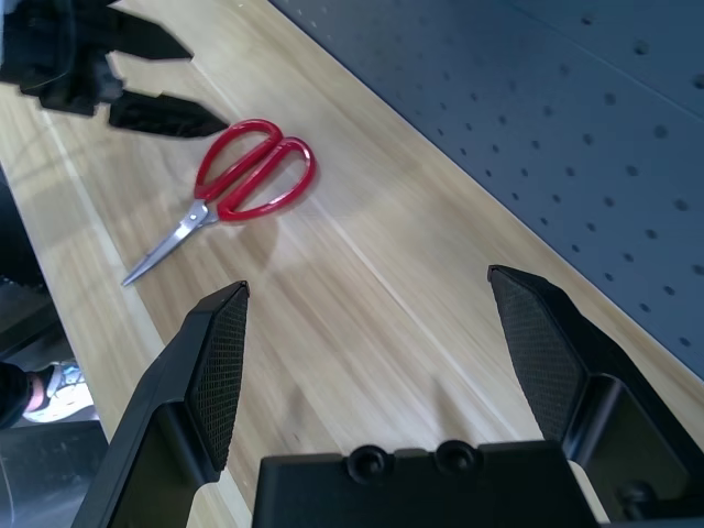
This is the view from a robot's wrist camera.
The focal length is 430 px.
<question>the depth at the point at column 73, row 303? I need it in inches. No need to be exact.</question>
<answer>12 in.</answer>
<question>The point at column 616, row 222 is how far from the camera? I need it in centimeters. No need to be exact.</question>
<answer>22 cm.</answer>
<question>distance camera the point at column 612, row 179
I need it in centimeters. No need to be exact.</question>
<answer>20 cm.</answer>
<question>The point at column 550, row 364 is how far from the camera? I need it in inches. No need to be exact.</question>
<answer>4 in.</answer>
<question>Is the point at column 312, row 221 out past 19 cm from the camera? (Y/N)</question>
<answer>Y.</answer>
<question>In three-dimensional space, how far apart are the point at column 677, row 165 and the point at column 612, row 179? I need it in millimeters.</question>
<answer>32 mm.</answer>
